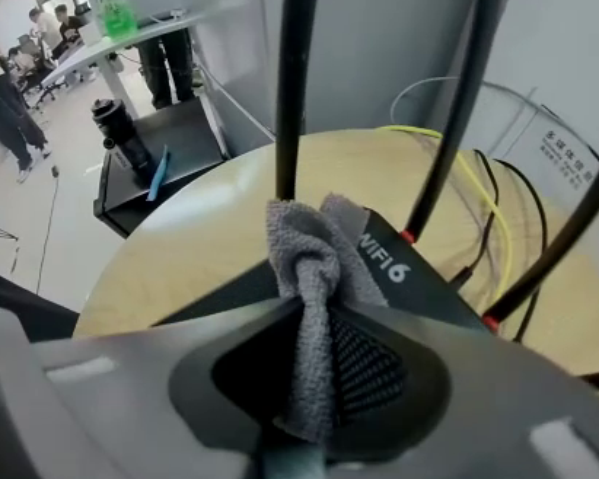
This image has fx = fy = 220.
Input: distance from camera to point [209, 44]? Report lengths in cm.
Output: 31.1cm from the camera.
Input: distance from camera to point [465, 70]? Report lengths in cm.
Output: 5.5cm from the camera.
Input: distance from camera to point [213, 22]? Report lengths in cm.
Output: 24.1cm from the camera.
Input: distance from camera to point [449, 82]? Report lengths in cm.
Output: 41.0cm from the camera.
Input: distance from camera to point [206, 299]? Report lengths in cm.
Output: 12.2cm from the camera.
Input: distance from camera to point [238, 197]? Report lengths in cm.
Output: 20.3cm from the camera.
